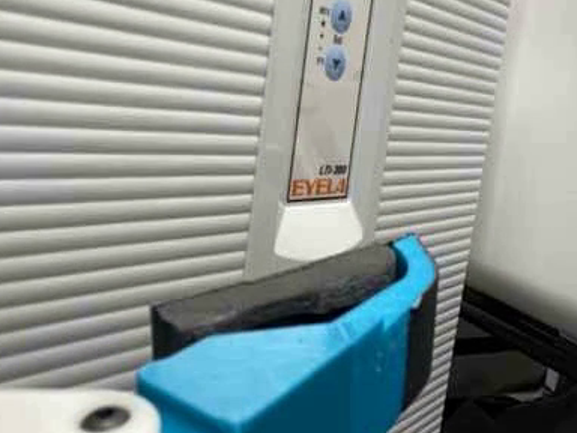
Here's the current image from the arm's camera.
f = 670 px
I'd like the distance from the camera to the point at [86, 173].
The point at [86, 173] sits about 208 millimetres away.

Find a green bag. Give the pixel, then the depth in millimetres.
I can't spot any green bag.

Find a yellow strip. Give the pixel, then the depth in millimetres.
I don't see the yellow strip anywhere in the frame.

Does the photo show a panel? Yes or no?
yes

